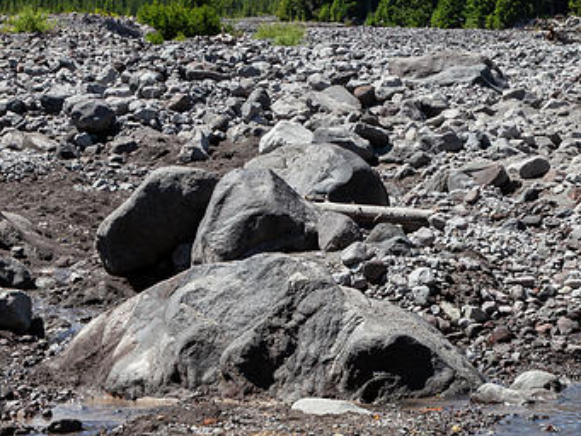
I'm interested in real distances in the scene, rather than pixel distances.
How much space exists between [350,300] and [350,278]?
2619 millimetres

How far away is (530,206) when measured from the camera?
17253 millimetres

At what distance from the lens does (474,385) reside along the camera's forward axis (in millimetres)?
10100

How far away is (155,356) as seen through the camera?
11.0 m

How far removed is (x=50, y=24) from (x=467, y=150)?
84.8 ft

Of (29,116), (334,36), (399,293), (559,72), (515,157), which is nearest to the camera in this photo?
(399,293)

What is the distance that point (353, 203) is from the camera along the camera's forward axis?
54.3 feet

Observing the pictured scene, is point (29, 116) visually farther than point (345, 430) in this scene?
Yes

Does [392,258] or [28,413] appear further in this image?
[392,258]

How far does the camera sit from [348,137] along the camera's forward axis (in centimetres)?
2079

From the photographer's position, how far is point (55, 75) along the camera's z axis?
27013 mm

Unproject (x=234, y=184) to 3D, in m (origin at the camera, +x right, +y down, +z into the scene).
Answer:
(-0.75, -0.46, 14.87)

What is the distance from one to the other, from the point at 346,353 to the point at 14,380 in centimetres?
359

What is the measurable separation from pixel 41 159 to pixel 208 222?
24.3 ft

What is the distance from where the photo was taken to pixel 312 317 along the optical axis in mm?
10556

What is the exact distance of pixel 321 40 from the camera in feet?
152

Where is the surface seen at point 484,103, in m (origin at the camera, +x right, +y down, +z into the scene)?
(4.71, -2.80, 25.42)

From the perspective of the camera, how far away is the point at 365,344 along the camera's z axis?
10.1 metres

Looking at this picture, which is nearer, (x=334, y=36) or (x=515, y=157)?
(x=515, y=157)

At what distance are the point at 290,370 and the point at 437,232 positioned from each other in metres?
5.50

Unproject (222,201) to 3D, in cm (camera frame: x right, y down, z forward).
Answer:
(-90, -23, 1474)

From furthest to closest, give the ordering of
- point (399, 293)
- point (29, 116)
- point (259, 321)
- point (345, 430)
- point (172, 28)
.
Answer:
point (172, 28), point (29, 116), point (399, 293), point (259, 321), point (345, 430)

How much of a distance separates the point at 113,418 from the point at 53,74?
18.4 m
